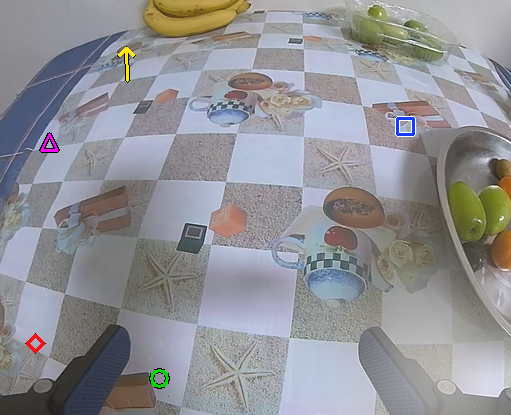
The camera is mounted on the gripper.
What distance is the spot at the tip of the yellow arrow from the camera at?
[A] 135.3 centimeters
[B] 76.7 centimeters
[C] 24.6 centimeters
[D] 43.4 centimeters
D
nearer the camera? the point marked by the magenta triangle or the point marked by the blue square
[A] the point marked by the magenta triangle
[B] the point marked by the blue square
B
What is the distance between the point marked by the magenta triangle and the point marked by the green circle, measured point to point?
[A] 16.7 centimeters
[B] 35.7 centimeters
B
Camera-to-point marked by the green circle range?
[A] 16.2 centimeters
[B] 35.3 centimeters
A
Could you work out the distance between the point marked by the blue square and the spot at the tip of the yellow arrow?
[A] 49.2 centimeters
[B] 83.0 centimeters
A
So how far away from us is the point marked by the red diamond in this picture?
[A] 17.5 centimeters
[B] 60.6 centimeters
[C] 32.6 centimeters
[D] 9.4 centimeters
A
